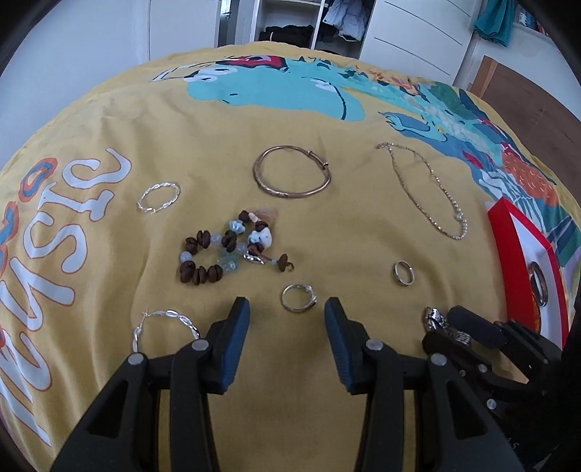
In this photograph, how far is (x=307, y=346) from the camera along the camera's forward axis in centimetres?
11.2

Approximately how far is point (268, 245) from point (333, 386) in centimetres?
9.5

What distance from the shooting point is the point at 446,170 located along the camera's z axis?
0.810ft

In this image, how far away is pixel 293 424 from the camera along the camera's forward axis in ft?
0.275

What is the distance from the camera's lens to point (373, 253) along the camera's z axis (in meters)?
0.155

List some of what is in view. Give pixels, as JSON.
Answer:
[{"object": "small silver ring", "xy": [297, 297]}]

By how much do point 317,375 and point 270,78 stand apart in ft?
1.553

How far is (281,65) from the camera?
44.0 centimetres

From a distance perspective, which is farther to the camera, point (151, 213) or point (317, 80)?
point (317, 80)

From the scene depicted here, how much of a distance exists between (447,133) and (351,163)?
1.242 ft

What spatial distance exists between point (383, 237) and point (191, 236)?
141mm

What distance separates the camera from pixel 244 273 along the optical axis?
132mm

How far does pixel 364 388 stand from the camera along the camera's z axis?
62mm

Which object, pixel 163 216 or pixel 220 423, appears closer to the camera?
pixel 220 423

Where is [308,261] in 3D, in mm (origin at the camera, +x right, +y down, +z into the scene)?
(13, 11, 144)

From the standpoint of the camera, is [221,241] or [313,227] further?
[313,227]

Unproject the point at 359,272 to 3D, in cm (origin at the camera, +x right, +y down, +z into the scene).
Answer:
(4.8, 1.8, 14.5)

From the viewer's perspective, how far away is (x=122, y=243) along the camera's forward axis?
0.124m
